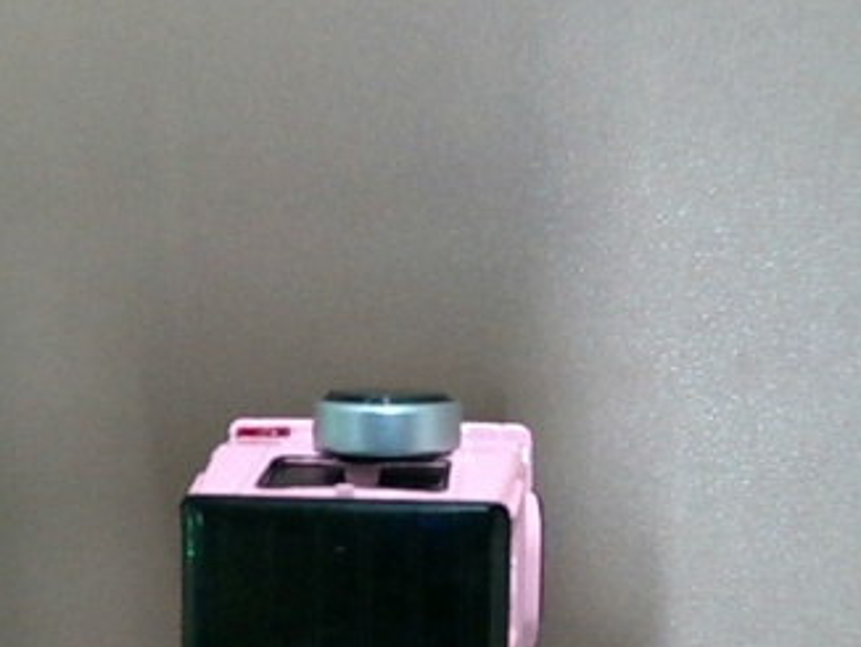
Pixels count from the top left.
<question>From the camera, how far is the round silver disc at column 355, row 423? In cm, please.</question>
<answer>13.2</answer>
